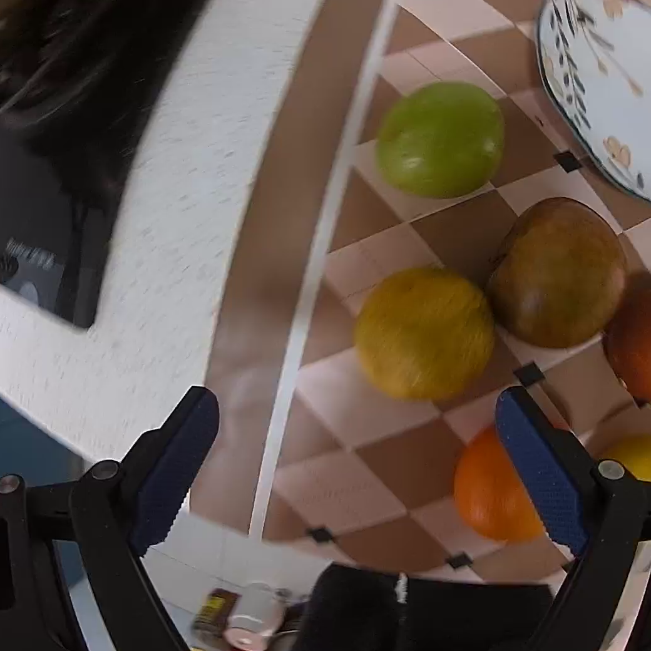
Q: What depth does the camera see the green apple at? Answer "null" if you can't see it.
A: Approximately 12.9 cm.
Q: Locate an orange with one point. Answer "null" if you can't see it.
A: [491, 490]
Q: Find a brown-green fruit. Give the pixel, then the depth in cm. Answer "null" if you can't see it.
A: [559, 274], 11.5 cm
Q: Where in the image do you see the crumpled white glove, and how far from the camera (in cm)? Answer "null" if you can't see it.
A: null
